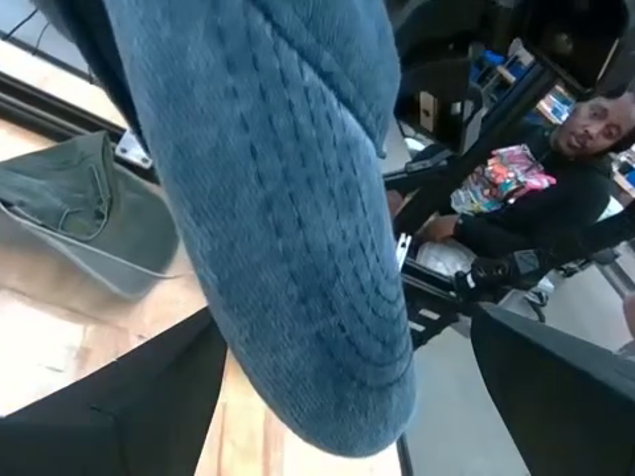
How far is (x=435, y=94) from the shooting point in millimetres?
199

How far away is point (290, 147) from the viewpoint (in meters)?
0.071

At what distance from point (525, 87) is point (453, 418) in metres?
1.801

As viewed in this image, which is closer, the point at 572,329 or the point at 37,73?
the point at 37,73

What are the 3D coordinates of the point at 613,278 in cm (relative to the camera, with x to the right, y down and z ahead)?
(237.2, 32.5, 347.6)

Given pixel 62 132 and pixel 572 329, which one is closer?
pixel 62 132

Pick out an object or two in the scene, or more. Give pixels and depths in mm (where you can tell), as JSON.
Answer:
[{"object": "stitched brim", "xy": [290, 225]}, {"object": "person", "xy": [540, 173]}, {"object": "green hat", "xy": [78, 213], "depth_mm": 484}]

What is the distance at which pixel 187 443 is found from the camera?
0.079m

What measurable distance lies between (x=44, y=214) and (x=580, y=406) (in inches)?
20.49

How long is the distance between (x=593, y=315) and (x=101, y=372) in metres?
4.194

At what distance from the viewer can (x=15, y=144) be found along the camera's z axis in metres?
0.515

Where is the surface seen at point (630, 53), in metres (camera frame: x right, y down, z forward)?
(0.114, -0.067, 0.158)

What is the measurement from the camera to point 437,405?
2003 mm

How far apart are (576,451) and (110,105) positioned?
0.741 metres

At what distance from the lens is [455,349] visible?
2406mm

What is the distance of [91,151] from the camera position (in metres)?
0.509

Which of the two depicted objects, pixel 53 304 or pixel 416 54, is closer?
pixel 416 54

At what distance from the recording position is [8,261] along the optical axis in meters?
0.412
